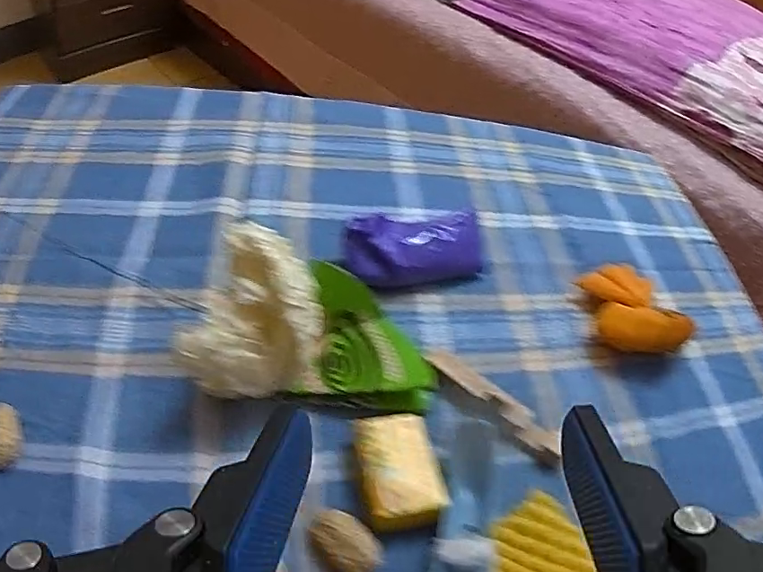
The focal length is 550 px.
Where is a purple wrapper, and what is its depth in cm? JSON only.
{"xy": [413, 244], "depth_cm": 27.6}
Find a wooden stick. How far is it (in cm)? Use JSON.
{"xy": [495, 398], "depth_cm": 23.9}
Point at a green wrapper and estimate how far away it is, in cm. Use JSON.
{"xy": [359, 354], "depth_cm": 24.1}
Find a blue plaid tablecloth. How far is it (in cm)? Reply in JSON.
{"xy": [29, 181], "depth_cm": 26.5}
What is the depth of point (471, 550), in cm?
16.9
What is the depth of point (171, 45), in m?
1.502
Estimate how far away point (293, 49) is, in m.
1.136
